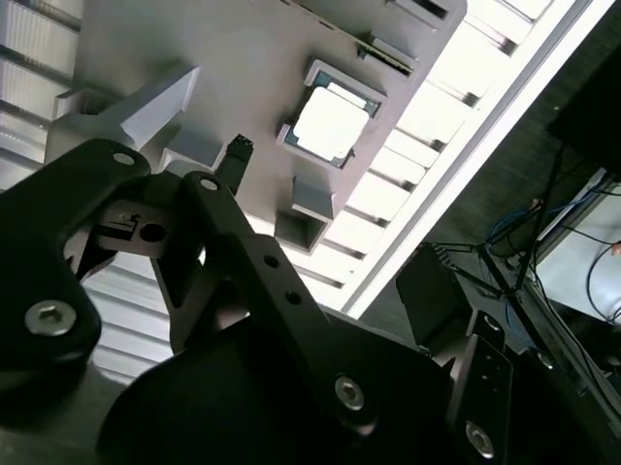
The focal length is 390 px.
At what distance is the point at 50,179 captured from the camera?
0.265 ft

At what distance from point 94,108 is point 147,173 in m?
0.209

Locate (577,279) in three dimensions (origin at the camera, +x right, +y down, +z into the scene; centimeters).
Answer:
(91.0, 16.6, 128.9)

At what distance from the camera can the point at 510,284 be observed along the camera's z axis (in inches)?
42.21

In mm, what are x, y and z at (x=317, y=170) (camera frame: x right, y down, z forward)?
(7, -47, 303)

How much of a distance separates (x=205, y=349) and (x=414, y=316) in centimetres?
8.3

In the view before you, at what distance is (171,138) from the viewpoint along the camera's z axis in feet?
0.946

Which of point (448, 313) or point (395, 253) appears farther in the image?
point (395, 253)

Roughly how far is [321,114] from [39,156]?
0.746 feet

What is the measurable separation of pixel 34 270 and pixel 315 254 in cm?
30.1

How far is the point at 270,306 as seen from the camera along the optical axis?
75mm

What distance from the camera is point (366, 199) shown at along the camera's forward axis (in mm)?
326

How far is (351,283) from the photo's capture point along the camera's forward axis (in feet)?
1.233

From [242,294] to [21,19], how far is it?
0.284 meters

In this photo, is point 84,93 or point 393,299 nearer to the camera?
point 84,93

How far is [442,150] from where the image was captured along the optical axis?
0.301m

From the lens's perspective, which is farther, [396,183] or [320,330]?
[396,183]

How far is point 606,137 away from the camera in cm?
103.0

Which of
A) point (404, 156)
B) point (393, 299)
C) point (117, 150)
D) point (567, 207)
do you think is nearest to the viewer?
point (117, 150)

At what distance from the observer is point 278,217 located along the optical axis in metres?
0.318

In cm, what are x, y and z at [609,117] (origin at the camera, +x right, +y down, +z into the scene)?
(81.3, -30.6, 102.8)

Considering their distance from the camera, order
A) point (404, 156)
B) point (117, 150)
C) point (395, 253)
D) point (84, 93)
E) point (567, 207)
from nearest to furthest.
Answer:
point (117, 150)
point (84, 93)
point (404, 156)
point (395, 253)
point (567, 207)

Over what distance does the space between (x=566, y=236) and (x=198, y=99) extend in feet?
4.185
